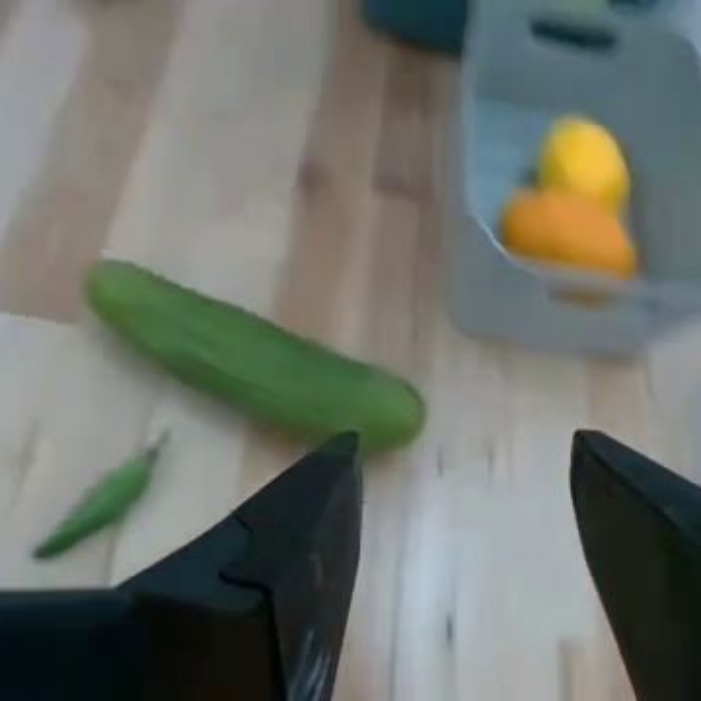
Which way does the lemon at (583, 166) travel if it's shoved outward, away from the photo's middle, left or right?
right
Sweeping the cucumber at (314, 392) away from the lemon means moving it which way in the image, right or left?
left
